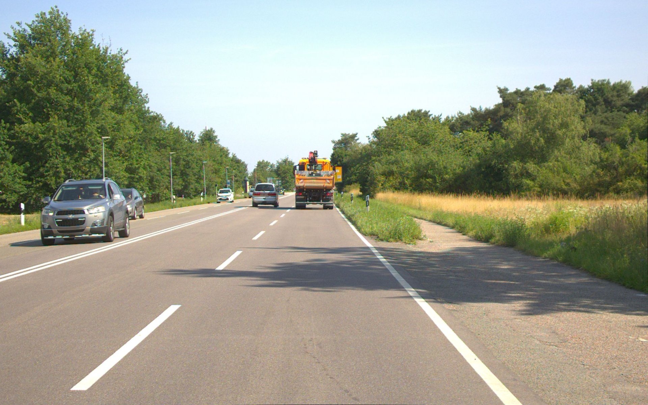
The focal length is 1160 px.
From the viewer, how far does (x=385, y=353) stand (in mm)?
10578

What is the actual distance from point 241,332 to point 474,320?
3.07 meters

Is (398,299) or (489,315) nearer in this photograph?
(489,315)

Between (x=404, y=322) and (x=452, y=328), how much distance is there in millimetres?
709

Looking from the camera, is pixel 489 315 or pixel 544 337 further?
pixel 489 315

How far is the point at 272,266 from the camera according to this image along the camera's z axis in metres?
21.7

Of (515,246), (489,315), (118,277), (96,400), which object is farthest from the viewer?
(515,246)

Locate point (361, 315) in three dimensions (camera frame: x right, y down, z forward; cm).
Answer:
(47, 137, 1363)

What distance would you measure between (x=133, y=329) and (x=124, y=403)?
13.6ft

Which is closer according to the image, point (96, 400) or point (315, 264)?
point (96, 400)

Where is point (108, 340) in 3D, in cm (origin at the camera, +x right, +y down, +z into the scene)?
(-207, 136, 1122)

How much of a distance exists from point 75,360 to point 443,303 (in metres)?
6.39

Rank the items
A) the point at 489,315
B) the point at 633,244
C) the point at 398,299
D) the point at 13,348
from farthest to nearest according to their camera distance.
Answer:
1. the point at 633,244
2. the point at 398,299
3. the point at 489,315
4. the point at 13,348

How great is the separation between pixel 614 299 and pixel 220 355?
7789 mm

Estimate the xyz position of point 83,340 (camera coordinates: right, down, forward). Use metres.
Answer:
(-2.32, 1.37, 11.24)

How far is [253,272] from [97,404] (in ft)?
39.5

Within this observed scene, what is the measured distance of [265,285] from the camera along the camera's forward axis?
57.5 feet

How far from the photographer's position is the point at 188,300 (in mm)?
15130

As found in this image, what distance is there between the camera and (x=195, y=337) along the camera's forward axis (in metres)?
11.7

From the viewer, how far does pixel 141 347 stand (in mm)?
10817

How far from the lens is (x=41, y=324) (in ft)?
41.0

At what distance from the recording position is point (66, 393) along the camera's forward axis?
8.50 m

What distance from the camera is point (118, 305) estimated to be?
14483mm
